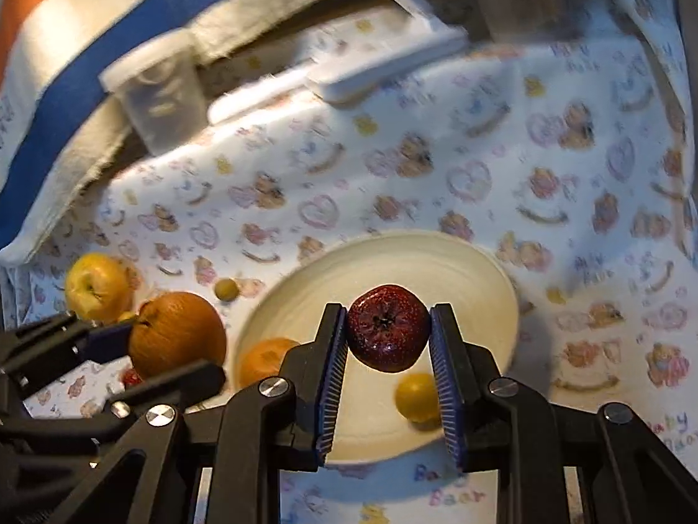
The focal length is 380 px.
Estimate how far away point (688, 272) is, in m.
0.23
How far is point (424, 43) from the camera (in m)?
0.27
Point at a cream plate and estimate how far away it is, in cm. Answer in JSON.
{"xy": [438, 266], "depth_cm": 29.0}
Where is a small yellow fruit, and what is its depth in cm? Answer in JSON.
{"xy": [417, 404], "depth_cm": 18.3}
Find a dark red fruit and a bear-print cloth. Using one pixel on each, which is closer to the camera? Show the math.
Dark red fruit: at (386, 319), depth ≈ 11.7 cm
Bear-print cloth: at (555, 157), depth ≈ 27.4 cm
Depths: 11.7 < 27.4
Closer to the camera: dark red fruit
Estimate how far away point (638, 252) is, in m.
0.28
